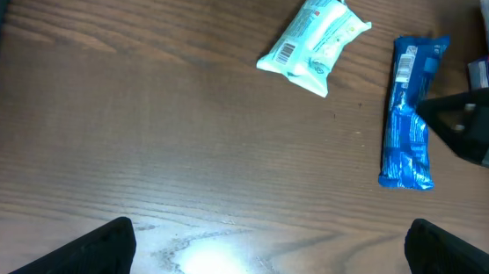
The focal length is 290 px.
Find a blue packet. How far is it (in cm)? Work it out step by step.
Pixel: (418, 56)
Edge pixels: (405, 187), (421, 38)
Apparent size = √((421 − 405)² + (187 − 38)²) = 150 px
True size ≈ 18.5 cm
Depth = focal length × true size ÷ apparent size = 290 × 18.5 ÷ 150 = 35.8 cm
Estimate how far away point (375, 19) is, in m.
0.367
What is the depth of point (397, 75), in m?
0.346
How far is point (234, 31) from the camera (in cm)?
32.9
